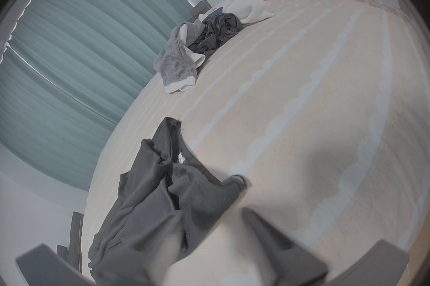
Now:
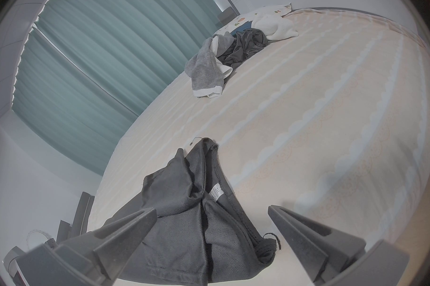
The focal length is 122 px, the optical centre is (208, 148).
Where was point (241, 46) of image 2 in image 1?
[213, 33]
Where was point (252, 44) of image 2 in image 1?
[225, 29]
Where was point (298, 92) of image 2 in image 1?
[286, 67]
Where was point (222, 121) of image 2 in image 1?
[196, 115]
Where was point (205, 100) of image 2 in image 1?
[177, 95]
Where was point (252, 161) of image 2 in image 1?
[239, 161]
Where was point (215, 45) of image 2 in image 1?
[183, 33]
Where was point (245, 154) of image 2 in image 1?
[229, 152]
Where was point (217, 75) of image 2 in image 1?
[188, 65]
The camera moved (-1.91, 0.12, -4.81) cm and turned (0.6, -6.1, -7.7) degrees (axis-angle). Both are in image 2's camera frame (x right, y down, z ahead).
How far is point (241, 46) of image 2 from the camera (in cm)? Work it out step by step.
Same point in image 1: (213, 33)
Lens distortion: too large to triangulate
Estimated depth ≈ 32.6 cm
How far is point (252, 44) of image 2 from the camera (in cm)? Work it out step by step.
Same point in image 1: (225, 29)
Lens distortion: too large to triangulate
Estimated depth ≈ 32.7 cm
